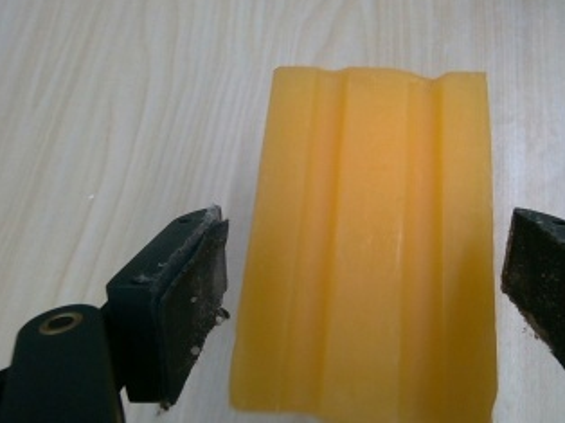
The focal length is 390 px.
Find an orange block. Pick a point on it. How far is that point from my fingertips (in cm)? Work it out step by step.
Where the fingertips would meet: at (364, 233), depth: about 11.4 cm
Orange block: at (373, 242), depth: about 11.0 cm
Forward = object depth - fingertip depth = 11.0 - 11.4 = -0.4 cm
Right of the fingertips: about 0.2 cm
Down from the fingertips: about 0.2 cm
Straight-line distance = sqrt(forward^2 + right^2 + down^2) = sqrt((-0.4)^2 + 0.2^2 + 0.2^2) = 0.5 cm
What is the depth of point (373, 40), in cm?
23.5
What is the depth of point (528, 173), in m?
0.205
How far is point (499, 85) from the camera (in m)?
0.221
